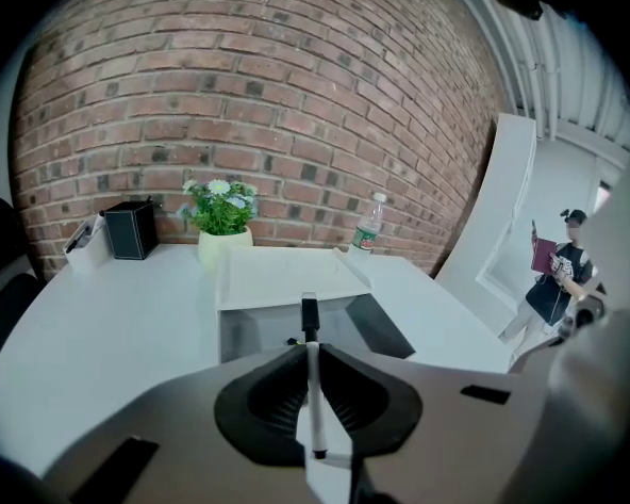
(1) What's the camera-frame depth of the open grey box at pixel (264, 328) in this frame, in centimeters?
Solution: 21.3 centimeters
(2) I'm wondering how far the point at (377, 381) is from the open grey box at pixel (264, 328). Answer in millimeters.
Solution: 201 millimeters
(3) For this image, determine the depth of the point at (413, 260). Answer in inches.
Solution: 35.0 inches
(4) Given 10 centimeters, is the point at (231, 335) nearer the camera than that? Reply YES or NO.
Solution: NO
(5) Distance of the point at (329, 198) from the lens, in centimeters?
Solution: 48.9 centimeters
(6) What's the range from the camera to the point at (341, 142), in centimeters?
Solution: 41.4 centimeters
